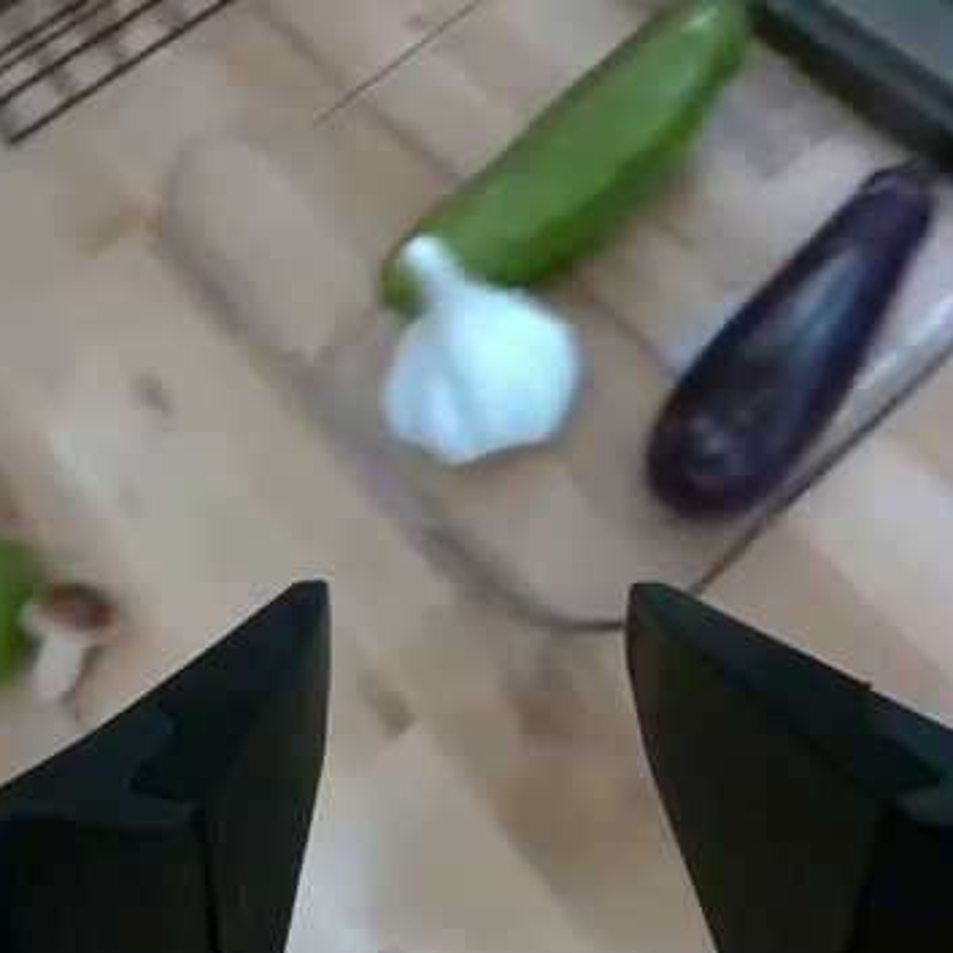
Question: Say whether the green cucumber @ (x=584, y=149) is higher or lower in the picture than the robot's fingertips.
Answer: higher

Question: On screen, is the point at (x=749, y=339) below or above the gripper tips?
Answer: above

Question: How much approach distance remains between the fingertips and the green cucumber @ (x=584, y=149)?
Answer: 0.211 meters

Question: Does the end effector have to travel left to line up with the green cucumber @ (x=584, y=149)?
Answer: no

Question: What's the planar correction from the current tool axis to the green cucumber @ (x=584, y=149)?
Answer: right: 0.044 meters, up: 0.057 meters

